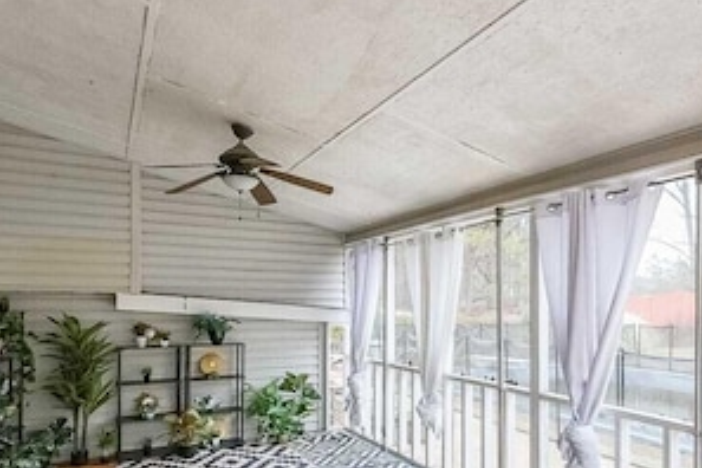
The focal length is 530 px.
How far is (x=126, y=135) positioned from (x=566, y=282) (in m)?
3.74

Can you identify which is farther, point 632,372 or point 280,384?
point 280,384

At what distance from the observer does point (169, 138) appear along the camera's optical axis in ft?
14.9

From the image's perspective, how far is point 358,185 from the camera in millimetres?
4469

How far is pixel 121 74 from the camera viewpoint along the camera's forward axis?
3468 mm

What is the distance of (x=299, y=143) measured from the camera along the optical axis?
3.79 metres

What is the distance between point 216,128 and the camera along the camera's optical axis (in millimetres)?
3988

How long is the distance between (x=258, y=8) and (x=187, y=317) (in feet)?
13.5

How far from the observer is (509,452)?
3.67 m

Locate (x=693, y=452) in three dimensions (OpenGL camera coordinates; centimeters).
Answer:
(175, -112, -243)

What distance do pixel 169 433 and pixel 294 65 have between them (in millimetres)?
4264

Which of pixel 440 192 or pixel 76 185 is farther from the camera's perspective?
pixel 76 185

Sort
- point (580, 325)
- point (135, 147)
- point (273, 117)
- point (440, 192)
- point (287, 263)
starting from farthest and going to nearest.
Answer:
point (287, 263), point (135, 147), point (440, 192), point (273, 117), point (580, 325)

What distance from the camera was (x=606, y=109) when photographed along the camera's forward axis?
8.01ft

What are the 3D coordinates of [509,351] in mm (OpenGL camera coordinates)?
(1225, -914, -3860)

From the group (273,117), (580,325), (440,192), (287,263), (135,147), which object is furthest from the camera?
(287,263)

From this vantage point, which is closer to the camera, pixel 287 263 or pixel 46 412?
pixel 46 412

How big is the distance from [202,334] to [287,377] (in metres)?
1.04

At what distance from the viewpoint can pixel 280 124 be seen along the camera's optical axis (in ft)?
11.6

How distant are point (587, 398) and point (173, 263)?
4.31m

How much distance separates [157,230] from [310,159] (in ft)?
7.70

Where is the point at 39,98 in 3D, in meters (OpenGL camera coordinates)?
(-2.26, 0.95, -4.26)

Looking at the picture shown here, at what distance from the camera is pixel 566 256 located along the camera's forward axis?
3090mm
